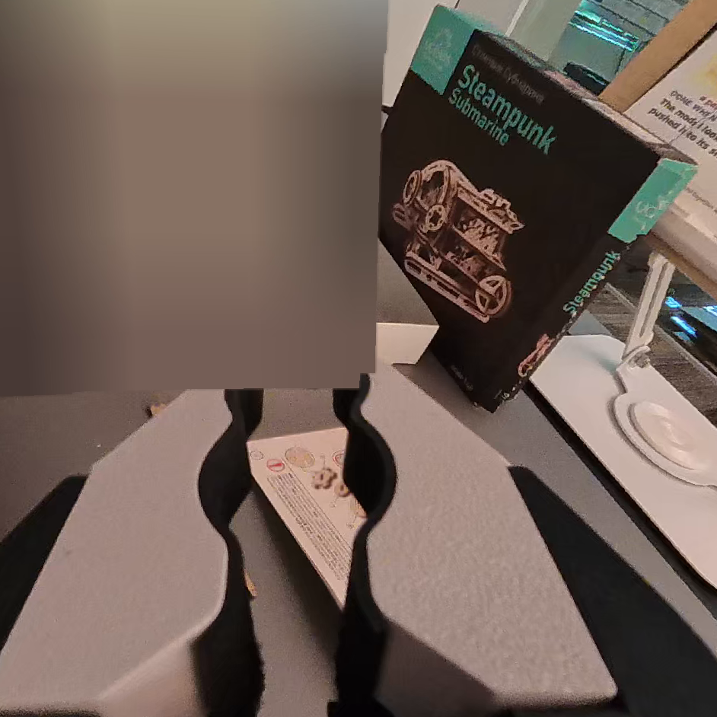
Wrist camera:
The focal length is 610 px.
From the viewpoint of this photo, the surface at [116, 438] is 10.4 in away.
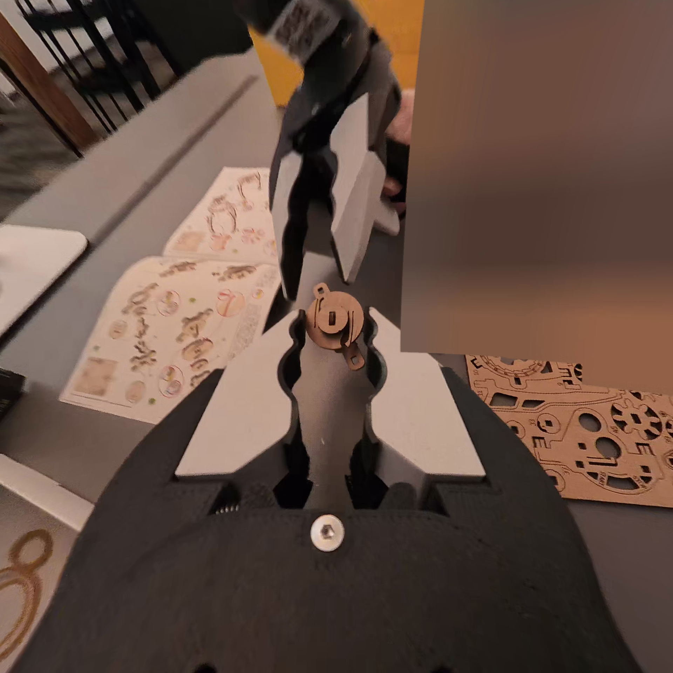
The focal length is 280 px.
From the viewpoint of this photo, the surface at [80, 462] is 7.2 in away.
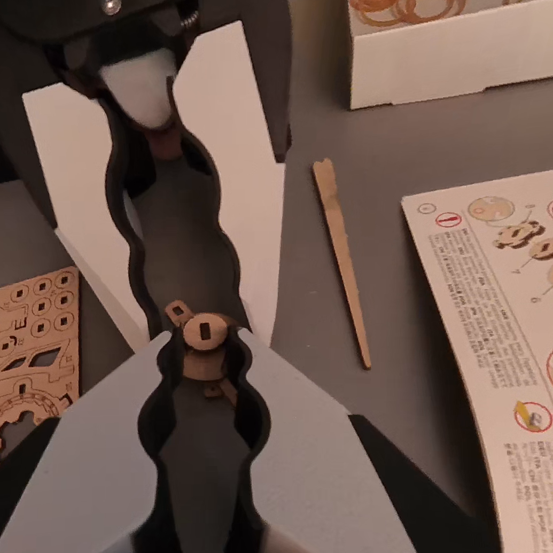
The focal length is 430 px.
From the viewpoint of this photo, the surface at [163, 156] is 8.0 in away.
